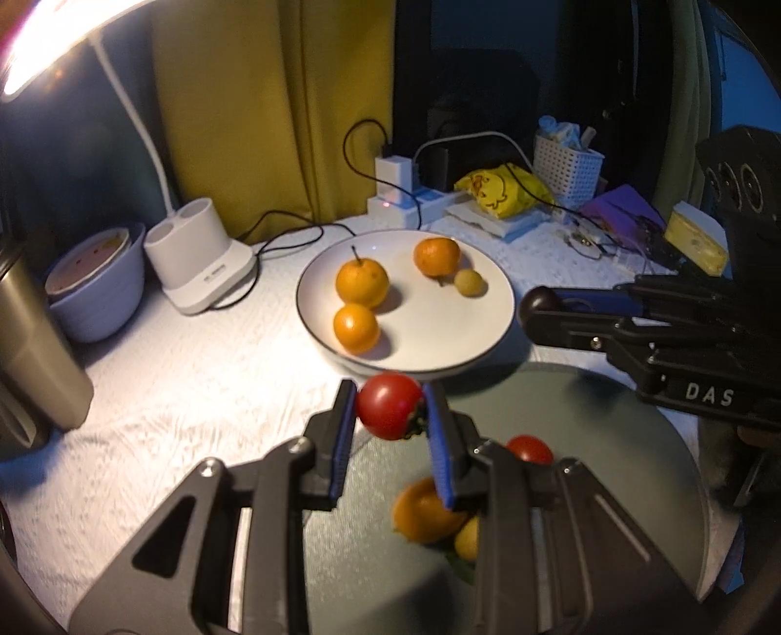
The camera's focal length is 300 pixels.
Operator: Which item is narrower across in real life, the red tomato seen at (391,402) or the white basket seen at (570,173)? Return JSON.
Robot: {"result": "red tomato"}
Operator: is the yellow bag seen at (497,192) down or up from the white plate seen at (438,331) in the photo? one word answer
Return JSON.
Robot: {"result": "up"}
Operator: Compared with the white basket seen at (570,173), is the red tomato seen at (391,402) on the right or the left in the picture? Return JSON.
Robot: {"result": "left"}
